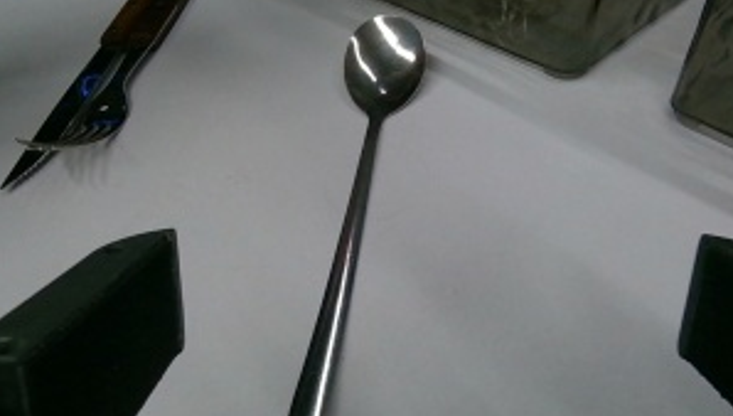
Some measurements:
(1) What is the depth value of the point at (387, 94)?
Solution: Maybe 22.5 cm.
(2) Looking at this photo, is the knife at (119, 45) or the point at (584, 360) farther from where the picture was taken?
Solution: The knife at (119, 45).
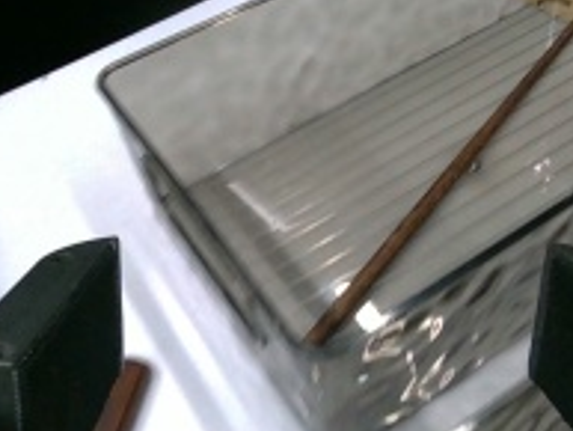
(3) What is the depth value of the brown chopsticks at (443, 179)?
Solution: Maybe 28.5 cm.
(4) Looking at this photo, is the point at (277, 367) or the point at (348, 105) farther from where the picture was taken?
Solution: The point at (348, 105).
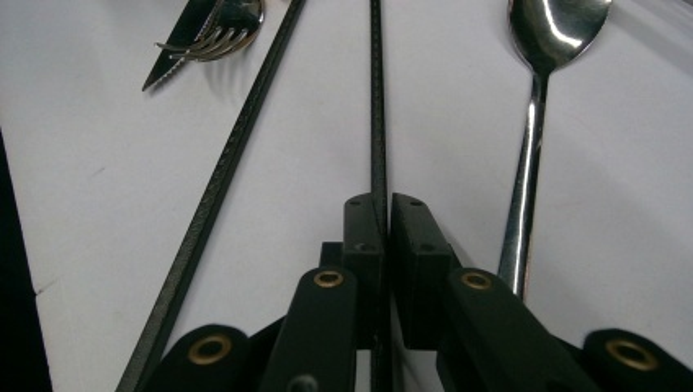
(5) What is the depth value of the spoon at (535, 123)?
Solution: Maybe 12.3 cm.
